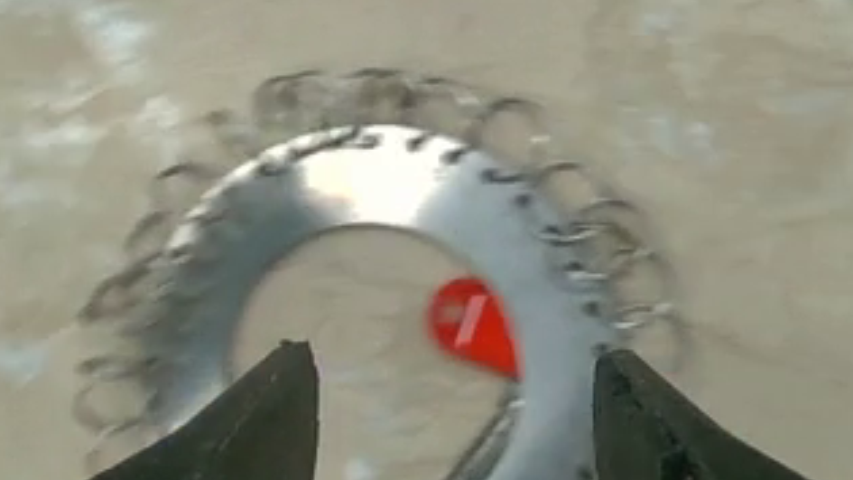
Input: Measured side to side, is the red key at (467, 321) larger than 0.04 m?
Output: No
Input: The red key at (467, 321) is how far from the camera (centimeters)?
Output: Around 29.5 cm
